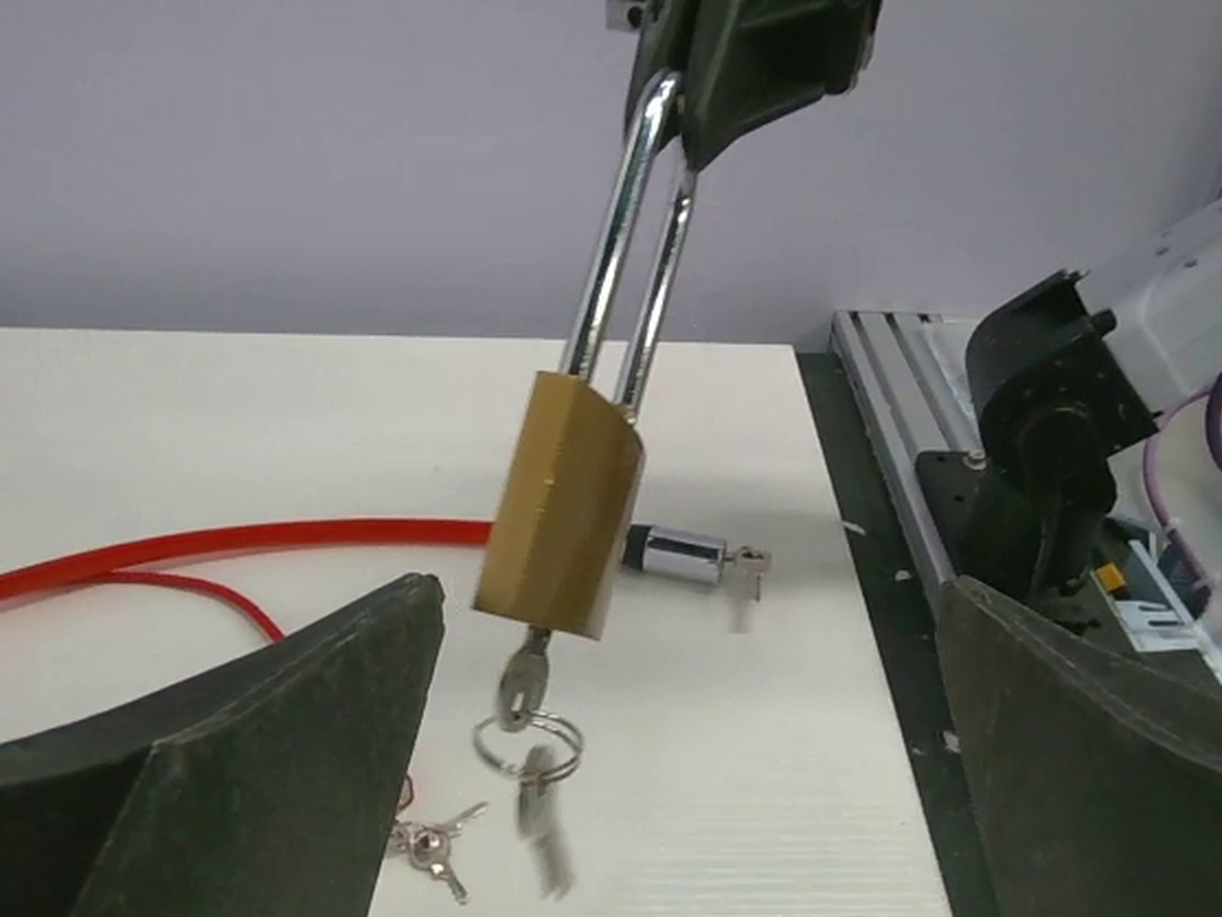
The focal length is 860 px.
Prompt: How far into the scene is the small key at pixel 538,825, counting from the camera? Tell me briefly.
Response: Approximately 33.1cm.

Prompt: Give me the depth of the brass padlock at pixel 578,463. Tell me briefly.
Response: Roughly 15.3cm.

Prompt: Longest side of the brass padlock at pixel 578,463 — how long? Tell me briefly.
Response: close to 4.4cm

Prompt: If you stretched a string from the brass padlock at pixel 578,463 straight to the small key at pixel 538,825, how long would it be? Tell me briefly.
Response: Roughly 22.8cm.

